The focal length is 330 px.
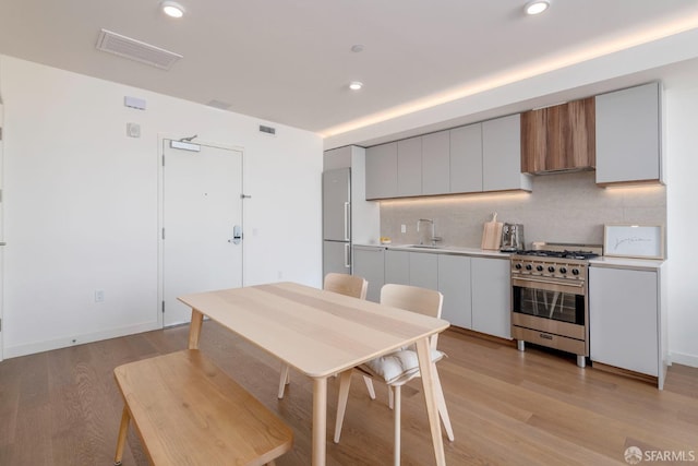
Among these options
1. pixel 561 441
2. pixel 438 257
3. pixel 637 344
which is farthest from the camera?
pixel 438 257

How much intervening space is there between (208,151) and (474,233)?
339 centimetres

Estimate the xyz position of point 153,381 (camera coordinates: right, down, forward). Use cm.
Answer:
(-89, 67, 151)

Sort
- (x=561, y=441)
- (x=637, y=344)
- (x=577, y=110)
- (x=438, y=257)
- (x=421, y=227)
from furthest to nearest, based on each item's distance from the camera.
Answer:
(x=421, y=227), (x=438, y=257), (x=577, y=110), (x=637, y=344), (x=561, y=441)

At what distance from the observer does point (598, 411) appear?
6.96ft

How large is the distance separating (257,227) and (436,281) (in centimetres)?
243

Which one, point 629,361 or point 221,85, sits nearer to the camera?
point 629,361

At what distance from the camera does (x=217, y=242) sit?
4121 mm

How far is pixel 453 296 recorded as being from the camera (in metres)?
3.63

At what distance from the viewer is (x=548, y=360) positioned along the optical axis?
2.91 meters

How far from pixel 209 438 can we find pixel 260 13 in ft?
8.10

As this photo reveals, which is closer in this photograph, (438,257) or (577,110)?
(577,110)

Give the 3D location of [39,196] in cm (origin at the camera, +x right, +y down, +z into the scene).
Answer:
(-281, -33, 302)

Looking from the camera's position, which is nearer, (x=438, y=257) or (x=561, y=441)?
(x=561, y=441)

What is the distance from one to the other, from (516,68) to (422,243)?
2.36 m

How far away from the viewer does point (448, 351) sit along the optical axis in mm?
3131

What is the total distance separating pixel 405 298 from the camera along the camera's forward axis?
6.56 feet

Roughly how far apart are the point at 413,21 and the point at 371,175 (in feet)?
8.67

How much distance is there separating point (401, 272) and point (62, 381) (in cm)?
333

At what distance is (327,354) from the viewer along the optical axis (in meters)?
1.15

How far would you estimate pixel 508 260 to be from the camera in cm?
321

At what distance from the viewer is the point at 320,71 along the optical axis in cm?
310

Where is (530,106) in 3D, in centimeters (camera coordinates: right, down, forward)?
(175, -122, 321)
